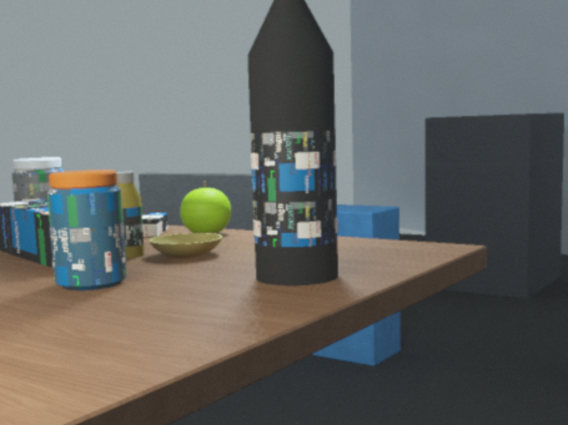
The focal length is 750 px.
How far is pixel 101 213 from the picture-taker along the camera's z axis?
756 mm

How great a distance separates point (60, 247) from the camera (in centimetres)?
75.7

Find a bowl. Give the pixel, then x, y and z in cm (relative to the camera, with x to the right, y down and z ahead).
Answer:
[186, 248], at (-12.0, 4.4, 91.7)

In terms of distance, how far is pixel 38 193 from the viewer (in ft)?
3.619

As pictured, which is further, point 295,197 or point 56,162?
point 56,162

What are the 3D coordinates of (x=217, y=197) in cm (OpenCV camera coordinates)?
(-9.8, -2.2, 111.1)

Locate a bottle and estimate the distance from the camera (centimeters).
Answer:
(292, 142), 73.9 centimeters

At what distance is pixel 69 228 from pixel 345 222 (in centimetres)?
194.3

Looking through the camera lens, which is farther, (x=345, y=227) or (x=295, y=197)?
(x=345, y=227)

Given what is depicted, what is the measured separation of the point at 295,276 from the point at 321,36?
9.43 inches

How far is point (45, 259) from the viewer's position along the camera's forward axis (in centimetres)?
90.8

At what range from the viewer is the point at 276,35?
2.420 feet

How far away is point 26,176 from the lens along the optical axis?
1099 mm

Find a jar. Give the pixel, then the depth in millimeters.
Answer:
[86, 229], 751 millimeters

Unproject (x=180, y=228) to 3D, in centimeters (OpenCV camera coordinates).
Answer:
(-16.9, 2.7, 122.0)

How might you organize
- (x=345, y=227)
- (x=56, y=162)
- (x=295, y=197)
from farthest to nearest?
(x=345, y=227) → (x=56, y=162) → (x=295, y=197)

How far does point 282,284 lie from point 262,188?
0.326ft

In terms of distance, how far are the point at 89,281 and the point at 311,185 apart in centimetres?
24.6

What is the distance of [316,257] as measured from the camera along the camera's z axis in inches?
29.80

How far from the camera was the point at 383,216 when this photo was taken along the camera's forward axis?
265.4 centimetres
